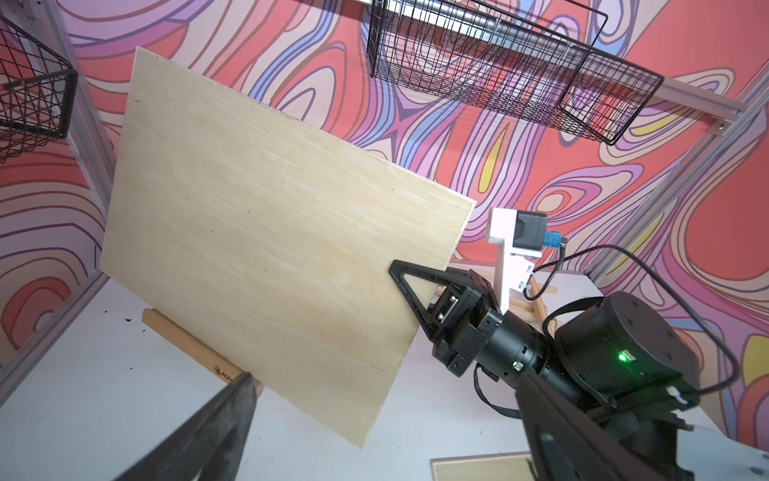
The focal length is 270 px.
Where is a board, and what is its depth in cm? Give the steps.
Pixel: (262, 223)
Opposite edges: (114, 184), (416, 323)
Size in the image = sqrt((416 - 114)^2 + (323 - 184)^2) = 332 px
Physical size: about 38.5 cm
Distance = focal length * physical size / size in the image = 270 * 38.5 / 332 = 31.3 cm
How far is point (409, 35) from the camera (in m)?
0.45
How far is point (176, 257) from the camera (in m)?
0.32
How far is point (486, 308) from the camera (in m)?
0.23
